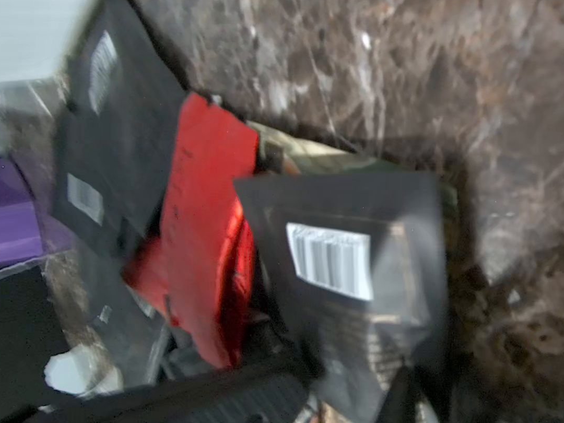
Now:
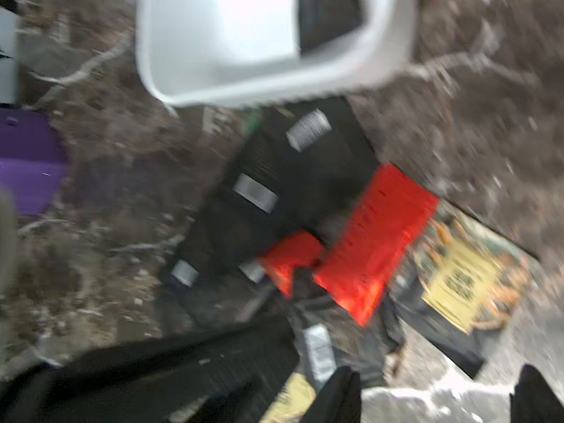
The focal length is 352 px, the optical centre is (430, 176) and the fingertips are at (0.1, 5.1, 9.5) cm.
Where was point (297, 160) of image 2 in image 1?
[103, 127]
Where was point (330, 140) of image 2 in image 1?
[121, 76]
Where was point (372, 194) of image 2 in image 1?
[177, 162]
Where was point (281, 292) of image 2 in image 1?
[175, 329]
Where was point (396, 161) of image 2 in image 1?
[207, 75]
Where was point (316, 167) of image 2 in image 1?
[122, 132]
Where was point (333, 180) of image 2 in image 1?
[142, 144]
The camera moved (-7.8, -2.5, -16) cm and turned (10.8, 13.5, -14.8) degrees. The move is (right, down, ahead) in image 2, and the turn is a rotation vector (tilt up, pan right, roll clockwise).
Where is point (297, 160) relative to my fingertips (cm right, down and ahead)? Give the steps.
In image 1: (103, 127)
Lens distortion: small
Without the rotation = (103, 127) rotated by (-10.8, -13.5, 14.8) degrees = (-55, 73)
Shift in x = -55 - 297 = -352 px
Pixels from centre = -55 - 430 = -485 px
Depth = (focal length * move right - pixels from centre * move ahead) / shift = (352 * (-7.8) - (-485) * (-16)) / (-352) = (-2745.6 - 7760) / (-352) = -10505.6 / (-352) = 29.8 cm
Right of the camera = (x - centre x) * depth / focal length = (297 - 430) * 29.8 / 352 = -11.3 cm
Down from the camera = (y - centre y) * depth / focal length = (160 - 176) * 29.8 / 352 = -1.4 cm
Offset = (right, down, depth) - fingertips = (-11.3, -1.4, 29.8) - (0.1, 5.1, 9.5) = (-11.4, -6.5, 20.3) cm
Between the fingers? no
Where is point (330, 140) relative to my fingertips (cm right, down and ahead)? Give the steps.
In image 1: (121, 76)
Lens distortion: small
Without the rotation = (121, 76) rotated by (-10.8, -13.5, 14.8) degrees = (3, 26)
Shift in x = 3 - 330 = -327 px
Pixels from centre = 3 - 430 = -427 px
Depth = (focal length * move right - pixels from centre * move ahead) / shift = (352 * (-7.8) - (-427) * (-16)) / (-327) = (-2745.6 - 6832) / (-327) = -9577.6 / (-327) = 29.3 cm
Right of the camera ≈ -8.3 cm
Down from the camera ≈ -2.8 cm
Offset = (right, down, depth) - fingertips = (-8.3, -2.8, 29.3) - (0.1, 5.1, 9.5) = (-8.4, -7.9, 19.8) cm
Between the fingers? no
